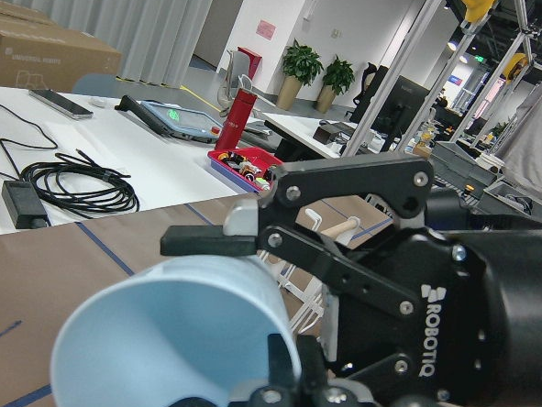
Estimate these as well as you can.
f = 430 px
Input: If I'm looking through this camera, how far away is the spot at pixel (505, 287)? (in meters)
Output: 0.151
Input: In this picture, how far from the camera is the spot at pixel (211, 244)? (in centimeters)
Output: 15.3
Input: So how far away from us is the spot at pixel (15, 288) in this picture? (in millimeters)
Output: 490
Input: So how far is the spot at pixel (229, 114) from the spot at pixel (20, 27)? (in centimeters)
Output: 200.0
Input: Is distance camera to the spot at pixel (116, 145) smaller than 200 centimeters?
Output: Yes
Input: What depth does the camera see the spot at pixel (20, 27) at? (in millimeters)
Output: 2556
